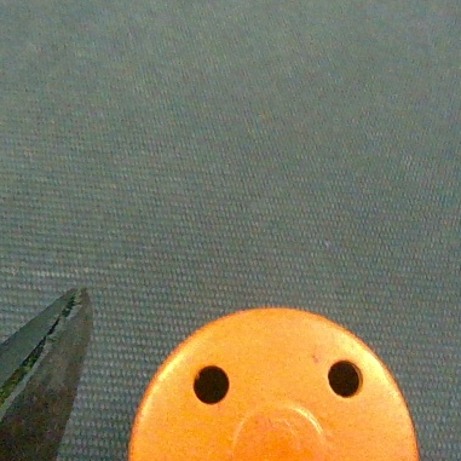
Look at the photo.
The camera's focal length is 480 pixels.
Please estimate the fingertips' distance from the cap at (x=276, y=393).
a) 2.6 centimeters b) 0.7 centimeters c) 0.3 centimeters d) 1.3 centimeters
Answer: a) 2.6 centimeters
